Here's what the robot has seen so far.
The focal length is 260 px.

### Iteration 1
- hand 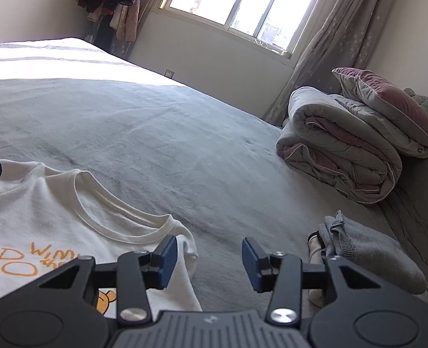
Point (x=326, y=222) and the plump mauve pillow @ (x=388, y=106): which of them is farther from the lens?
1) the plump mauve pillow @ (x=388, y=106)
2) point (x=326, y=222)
1

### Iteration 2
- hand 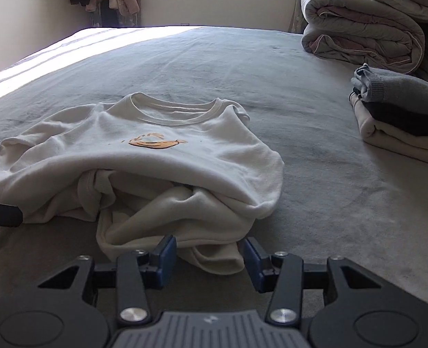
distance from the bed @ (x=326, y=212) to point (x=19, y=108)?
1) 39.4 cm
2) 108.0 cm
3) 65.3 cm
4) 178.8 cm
3
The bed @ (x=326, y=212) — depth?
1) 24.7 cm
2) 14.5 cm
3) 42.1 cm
1
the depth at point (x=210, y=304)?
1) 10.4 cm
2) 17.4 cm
2

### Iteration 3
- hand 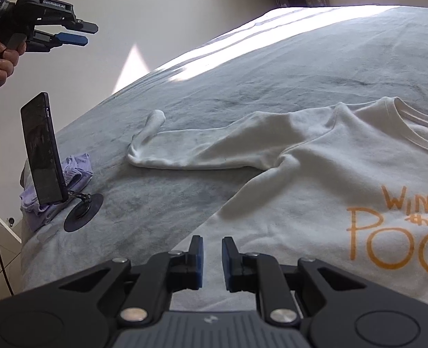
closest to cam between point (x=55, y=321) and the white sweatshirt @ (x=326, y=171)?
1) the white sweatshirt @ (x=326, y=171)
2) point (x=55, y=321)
2
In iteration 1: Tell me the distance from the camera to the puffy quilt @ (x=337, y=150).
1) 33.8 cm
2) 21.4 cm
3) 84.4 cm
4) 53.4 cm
3
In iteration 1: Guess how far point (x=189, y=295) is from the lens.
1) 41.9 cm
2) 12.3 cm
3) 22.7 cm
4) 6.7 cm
3
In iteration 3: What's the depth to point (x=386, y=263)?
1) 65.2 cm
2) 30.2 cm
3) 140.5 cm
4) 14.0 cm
4
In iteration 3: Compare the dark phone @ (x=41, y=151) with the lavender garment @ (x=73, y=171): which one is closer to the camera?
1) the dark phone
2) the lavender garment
1
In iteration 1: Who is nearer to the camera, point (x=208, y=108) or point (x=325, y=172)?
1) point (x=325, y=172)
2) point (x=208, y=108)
1
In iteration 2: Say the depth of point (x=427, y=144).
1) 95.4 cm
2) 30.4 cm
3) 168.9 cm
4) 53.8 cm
2
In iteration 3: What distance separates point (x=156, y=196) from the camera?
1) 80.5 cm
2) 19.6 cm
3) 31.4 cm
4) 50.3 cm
3
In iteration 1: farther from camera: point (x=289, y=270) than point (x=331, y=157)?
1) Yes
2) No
2
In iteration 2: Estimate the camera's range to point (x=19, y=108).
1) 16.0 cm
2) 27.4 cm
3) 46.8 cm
3
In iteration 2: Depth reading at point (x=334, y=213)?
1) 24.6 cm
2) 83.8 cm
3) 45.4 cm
1
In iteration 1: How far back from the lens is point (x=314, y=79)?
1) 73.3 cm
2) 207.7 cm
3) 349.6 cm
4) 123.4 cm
2
